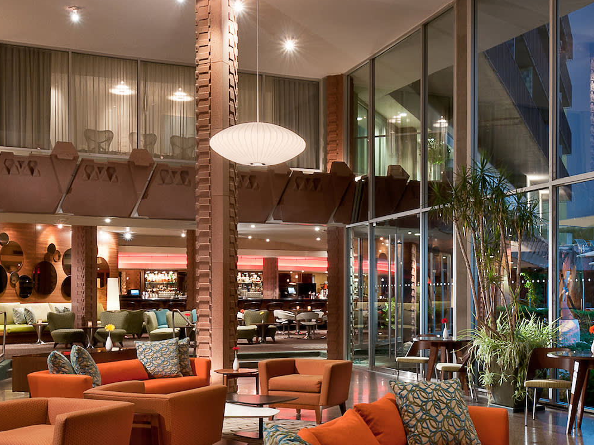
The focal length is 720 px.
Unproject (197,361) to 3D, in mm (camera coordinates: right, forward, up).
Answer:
(-1059, 7605, -1495)

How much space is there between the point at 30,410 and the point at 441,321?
22.8 ft

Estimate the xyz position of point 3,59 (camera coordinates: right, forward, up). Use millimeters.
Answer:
(-5001, 12657, 2748)

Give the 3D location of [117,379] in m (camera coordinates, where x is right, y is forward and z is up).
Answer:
(-1.73, 6.88, -1.53)

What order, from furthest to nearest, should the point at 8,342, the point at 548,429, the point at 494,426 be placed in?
the point at 8,342, the point at 548,429, the point at 494,426

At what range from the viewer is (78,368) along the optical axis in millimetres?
6314

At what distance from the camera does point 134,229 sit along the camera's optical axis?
16.4 metres

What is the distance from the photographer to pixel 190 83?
13800 mm

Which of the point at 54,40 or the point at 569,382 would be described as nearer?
the point at 569,382

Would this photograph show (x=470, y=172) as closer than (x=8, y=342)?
Yes

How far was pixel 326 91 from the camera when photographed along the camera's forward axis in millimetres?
13951

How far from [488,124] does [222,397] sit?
573 centimetres

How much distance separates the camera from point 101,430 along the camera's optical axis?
4494 mm

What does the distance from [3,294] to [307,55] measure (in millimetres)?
9487

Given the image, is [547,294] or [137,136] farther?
[137,136]

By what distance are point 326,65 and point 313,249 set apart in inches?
405

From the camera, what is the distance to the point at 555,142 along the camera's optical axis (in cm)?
839

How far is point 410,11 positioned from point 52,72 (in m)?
6.33

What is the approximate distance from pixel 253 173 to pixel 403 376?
4031 mm

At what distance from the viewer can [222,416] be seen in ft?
18.5

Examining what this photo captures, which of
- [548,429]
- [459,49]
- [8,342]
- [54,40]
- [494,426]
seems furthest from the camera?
[8,342]

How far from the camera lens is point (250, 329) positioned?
19.5m

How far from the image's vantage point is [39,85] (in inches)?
506
